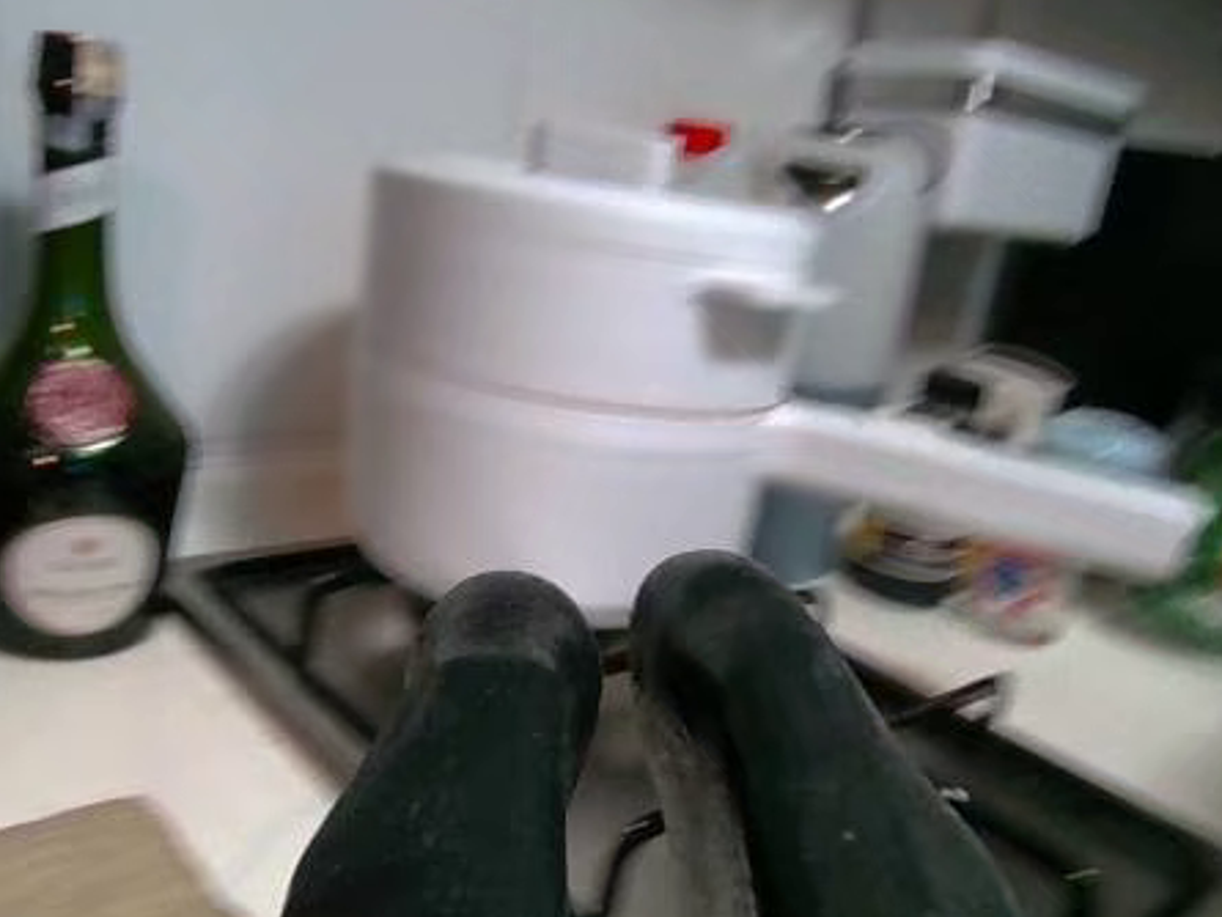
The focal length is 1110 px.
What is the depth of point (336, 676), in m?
0.47
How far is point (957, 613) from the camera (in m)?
0.68
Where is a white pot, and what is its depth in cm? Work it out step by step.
Pixel: (520, 281)
Edge pixels: (373, 255), (804, 327)
Size in the image = √((804 − 373)² + (327 − 255)²) = 437 px
Real size ≈ 17.9 cm
Distance from the camera = focal length × real size ÷ size in the image = 1110 × 17.9 ÷ 437 = 45.5 cm
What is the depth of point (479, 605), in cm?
9.1
